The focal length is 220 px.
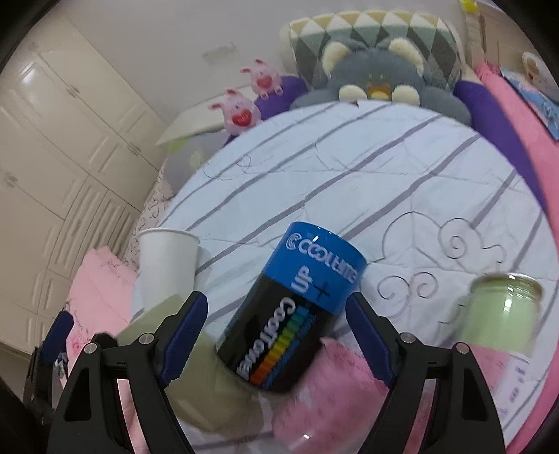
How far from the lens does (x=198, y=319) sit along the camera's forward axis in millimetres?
100

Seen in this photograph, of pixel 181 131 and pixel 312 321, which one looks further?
pixel 181 131

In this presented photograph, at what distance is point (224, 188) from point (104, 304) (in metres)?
0.786

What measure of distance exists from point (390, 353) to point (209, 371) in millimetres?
118

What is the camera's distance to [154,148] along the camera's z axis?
5.126 ft

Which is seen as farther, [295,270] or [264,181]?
[264,181]

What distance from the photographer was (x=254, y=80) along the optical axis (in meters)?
0.624

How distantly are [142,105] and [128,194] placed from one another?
0.797m

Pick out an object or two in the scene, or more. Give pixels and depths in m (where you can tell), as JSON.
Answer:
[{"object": "pink roll", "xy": [314, 395], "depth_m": 0.094}, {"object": "green cup", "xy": [213, 384], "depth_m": 0.121}, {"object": "green-topped jar", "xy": [496, 311]}, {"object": "white cup", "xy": [166, 267], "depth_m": 0.191}]

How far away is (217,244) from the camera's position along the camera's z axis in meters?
0.241

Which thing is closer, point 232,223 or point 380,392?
point 380,392

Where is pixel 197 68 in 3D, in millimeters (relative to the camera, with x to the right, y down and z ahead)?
(-496, -1088, 985)

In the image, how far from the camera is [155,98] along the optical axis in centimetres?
129.3

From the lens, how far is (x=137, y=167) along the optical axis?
4.824 ft

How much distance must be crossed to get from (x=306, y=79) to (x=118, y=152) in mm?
1509

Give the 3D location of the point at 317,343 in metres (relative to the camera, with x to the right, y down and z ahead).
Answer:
(0.026, 0.064, 0.120)

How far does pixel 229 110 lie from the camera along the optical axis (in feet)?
1.710

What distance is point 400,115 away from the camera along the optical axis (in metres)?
0.219
